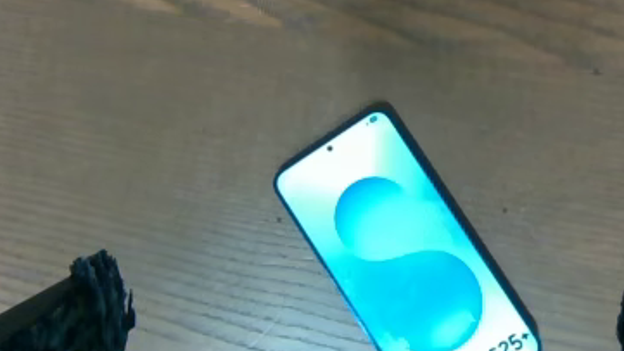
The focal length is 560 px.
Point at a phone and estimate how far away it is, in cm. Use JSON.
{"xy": [431, 298], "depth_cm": 29.6}
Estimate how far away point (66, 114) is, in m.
0.318
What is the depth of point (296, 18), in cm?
32.0
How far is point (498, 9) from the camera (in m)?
0.319
